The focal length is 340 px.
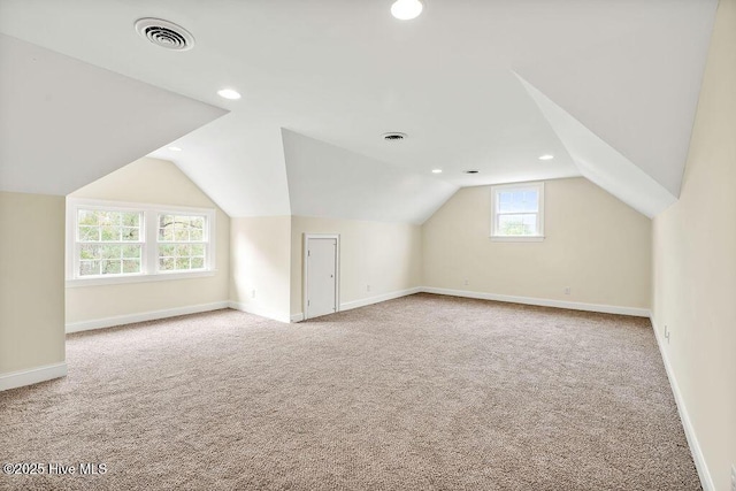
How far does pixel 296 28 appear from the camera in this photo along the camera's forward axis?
1.93m

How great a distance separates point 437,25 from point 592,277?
582 centimetres

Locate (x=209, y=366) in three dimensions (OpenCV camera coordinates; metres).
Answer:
(-1.60, 1.22, 3.47)

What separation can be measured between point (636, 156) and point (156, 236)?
19.5 ft

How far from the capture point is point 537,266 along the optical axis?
6.67m

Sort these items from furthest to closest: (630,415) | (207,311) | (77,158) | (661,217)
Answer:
1. (207,311)
2. (661,217)
3. (77,158)
4. (630,415)

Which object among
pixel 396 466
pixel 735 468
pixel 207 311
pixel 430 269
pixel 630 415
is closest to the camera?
pixel 735 468

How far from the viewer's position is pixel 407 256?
25.6ft

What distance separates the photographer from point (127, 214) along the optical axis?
16.6ft

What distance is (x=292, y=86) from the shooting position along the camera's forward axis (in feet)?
8.87

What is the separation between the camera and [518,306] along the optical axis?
6.54 meters

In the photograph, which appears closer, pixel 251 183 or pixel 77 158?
pixel 77 158

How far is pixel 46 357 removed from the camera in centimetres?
309

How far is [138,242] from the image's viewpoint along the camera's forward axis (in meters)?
5.16

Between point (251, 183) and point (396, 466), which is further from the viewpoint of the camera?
point (251, 183)

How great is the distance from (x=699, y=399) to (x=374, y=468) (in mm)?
1933

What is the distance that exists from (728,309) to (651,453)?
1.17 m

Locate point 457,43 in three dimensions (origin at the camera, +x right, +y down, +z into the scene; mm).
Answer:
(532, -1207, 2053)

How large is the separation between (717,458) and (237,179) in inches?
209

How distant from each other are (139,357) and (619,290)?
7.10 m

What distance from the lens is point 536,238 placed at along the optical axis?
262 inches

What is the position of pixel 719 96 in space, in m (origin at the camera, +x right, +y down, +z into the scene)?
(1.61, -0.68, 1.57)

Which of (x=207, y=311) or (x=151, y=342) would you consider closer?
(x=151, y=342)
